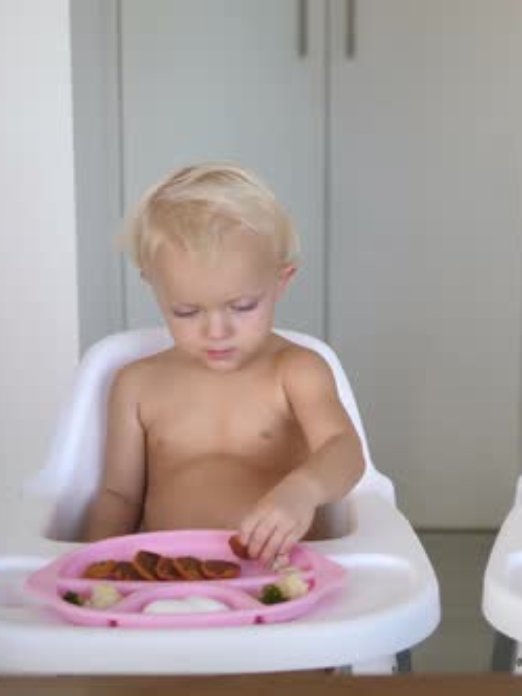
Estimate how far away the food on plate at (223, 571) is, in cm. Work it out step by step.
Endpoints: (200, 569), (241, 569)
Real span ~ 3.8 cm
Span in the image = 241 - 200 = 41 px
Focal length ~ 1780 px
Distance from the camera = focal length * real span / span in the image = 1780 * 3.8 / 41 = 165.0 cm
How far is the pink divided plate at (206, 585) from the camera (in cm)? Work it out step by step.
Endpoints: (28, 579), (343, 579)
Real span ~ 27.6 cm
Span in the image = 343 - 28 = 315 px
Distance from the camera = focal length * real span / span in the image = 1780 * 27.6 / 315 = 156.0 cm
